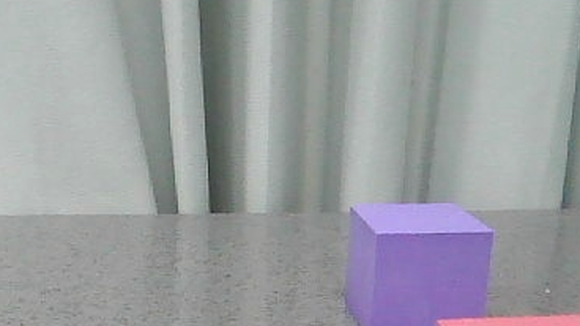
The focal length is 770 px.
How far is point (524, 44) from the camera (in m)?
0.631
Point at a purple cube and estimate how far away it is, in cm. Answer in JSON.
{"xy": [416, 273], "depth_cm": 39.2}
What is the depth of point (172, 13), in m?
0.592
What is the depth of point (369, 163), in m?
0.653
